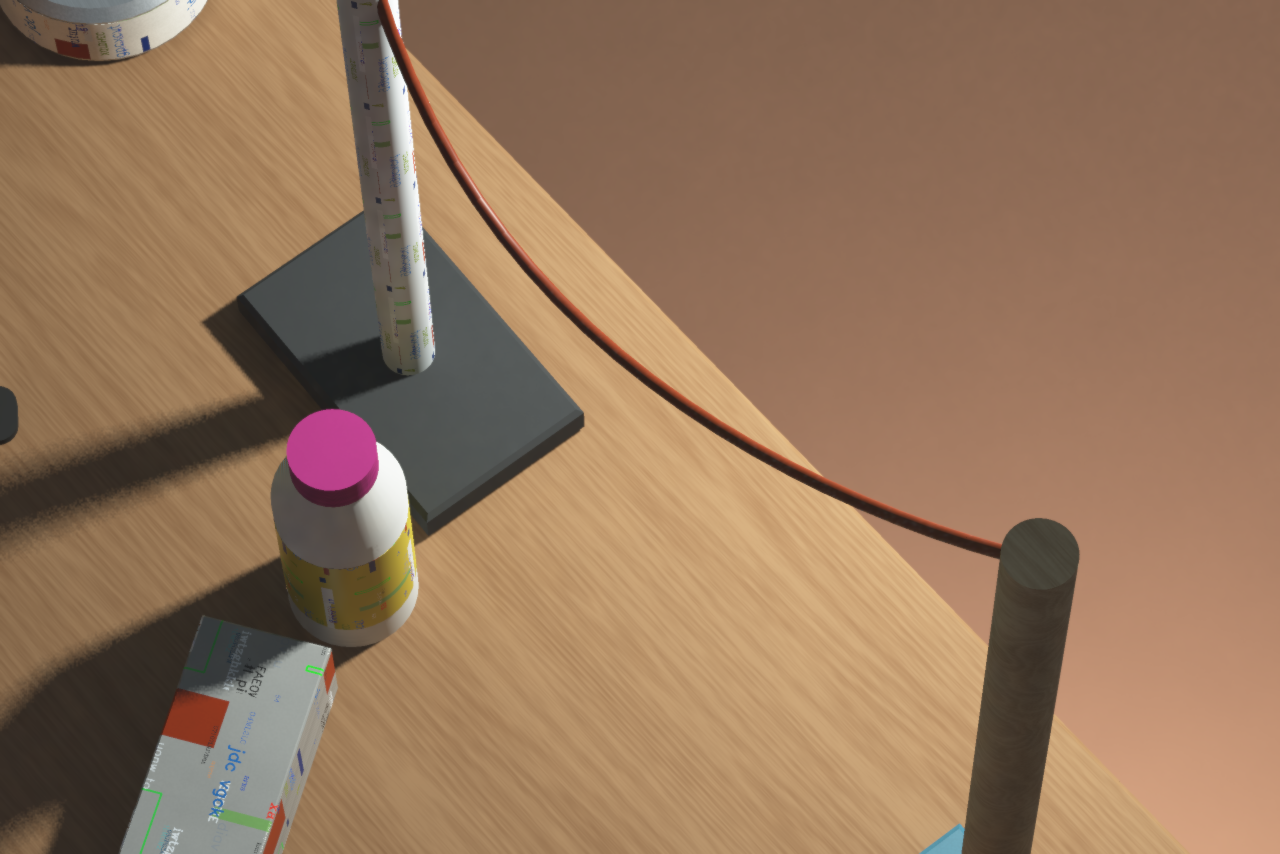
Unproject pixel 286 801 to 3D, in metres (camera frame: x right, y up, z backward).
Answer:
(-0.120, -0.127, -1.662)

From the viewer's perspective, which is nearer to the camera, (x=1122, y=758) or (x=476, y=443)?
(x=476, y=443)

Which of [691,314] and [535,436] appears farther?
[691,314]

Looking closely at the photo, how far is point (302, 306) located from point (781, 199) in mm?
774

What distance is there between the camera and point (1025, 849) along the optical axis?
1.481 metres

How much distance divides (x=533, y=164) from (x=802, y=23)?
0.531 ft

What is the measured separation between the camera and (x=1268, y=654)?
238.6 centimetres

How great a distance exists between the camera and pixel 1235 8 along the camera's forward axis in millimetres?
2547

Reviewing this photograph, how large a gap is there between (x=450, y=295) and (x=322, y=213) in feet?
0.215

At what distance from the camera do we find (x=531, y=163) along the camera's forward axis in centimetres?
251.1

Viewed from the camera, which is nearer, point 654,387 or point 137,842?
point 654,387

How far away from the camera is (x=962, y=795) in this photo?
66.32 inches

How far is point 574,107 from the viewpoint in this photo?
2.525m

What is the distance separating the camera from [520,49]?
8.336 feet

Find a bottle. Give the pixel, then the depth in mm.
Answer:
(344, 531), 1636 mm

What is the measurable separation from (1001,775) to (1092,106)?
1.140m

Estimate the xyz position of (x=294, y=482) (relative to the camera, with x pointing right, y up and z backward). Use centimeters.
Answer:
(-11.5, -1.8, -162.6)

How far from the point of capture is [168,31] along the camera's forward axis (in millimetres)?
1810
